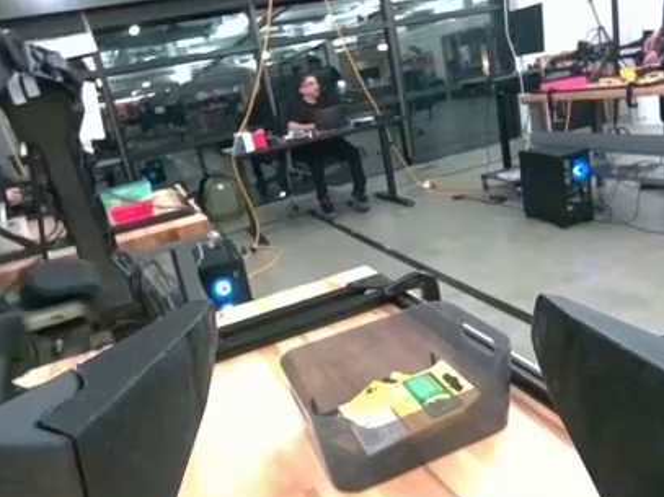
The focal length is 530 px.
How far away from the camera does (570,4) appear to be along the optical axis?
4.086m

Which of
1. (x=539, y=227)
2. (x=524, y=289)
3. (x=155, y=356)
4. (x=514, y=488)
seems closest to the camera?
(x=155, y=356)

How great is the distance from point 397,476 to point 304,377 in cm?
14.0

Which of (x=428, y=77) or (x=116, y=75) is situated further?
(x=428, y=77)

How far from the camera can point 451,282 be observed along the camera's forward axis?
9.120 feet

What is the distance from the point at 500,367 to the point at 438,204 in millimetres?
3909

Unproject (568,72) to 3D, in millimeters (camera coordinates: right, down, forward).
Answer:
(1475, -1098, 3241)

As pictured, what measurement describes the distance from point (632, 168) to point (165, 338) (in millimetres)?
3690

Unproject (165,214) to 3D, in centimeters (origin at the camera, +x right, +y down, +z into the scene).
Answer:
(-56.6, -11.8, 180.3)

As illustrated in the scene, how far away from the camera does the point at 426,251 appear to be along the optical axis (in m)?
3.267

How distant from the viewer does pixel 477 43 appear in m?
4.945

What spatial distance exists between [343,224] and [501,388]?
12.460ft

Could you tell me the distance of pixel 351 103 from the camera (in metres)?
4.584

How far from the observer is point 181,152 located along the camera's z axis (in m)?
4.418

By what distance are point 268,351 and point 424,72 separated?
4.607 metres

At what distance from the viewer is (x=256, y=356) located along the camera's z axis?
2.370 feet

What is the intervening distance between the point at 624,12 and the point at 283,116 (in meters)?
2.626

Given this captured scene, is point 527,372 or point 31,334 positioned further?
point 527,372

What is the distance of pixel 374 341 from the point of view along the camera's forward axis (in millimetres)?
582

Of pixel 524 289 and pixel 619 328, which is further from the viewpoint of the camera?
pixel 524 289

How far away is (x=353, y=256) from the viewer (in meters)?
3.466

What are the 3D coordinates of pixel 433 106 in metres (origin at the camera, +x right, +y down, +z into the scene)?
(0.959, -1.345, 4.966)

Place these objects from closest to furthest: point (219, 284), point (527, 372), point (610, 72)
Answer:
point (527, 372) < point (219, 284) < point (610, 72)
